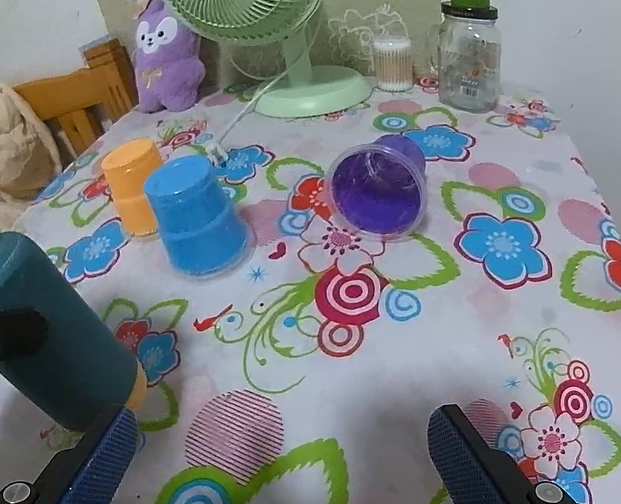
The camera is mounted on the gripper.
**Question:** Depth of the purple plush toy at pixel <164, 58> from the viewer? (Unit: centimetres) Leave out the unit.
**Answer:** 55.6

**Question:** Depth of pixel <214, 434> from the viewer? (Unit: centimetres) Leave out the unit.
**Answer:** 20.8

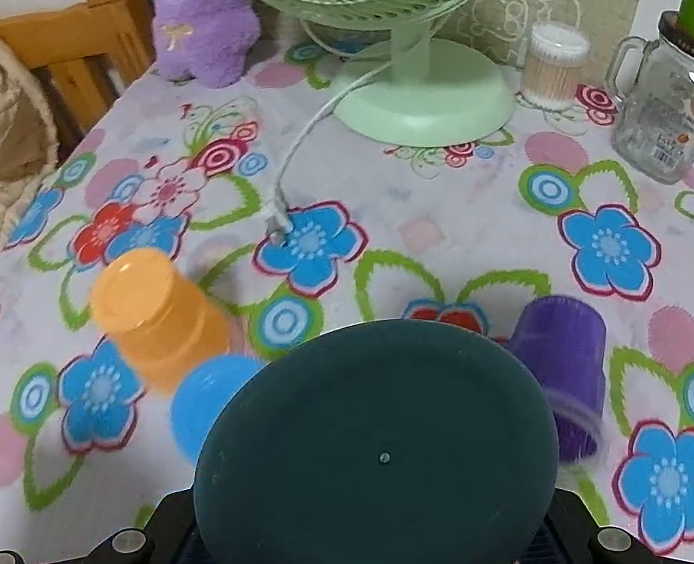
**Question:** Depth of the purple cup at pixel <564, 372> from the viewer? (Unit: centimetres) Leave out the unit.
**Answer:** 19.2

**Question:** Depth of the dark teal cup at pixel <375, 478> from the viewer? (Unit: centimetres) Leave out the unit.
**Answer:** 6.4

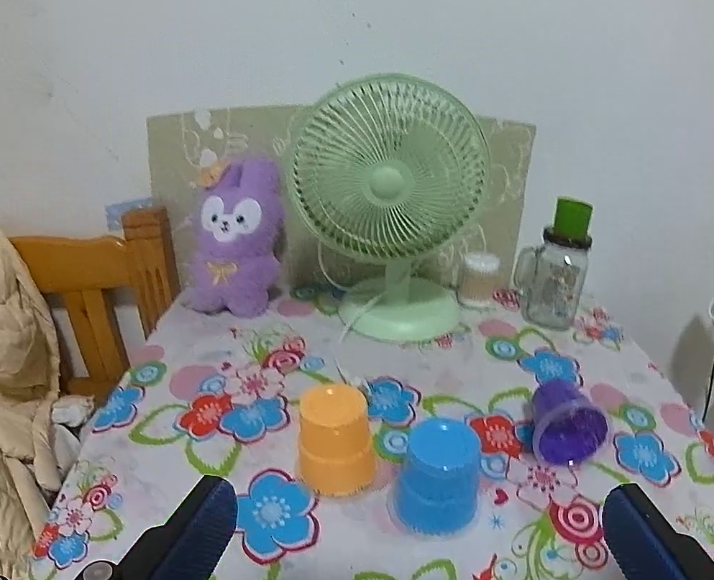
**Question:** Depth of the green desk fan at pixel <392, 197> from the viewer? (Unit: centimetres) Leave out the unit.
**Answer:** 44.6

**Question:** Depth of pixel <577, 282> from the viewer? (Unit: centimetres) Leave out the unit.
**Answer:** 56.9

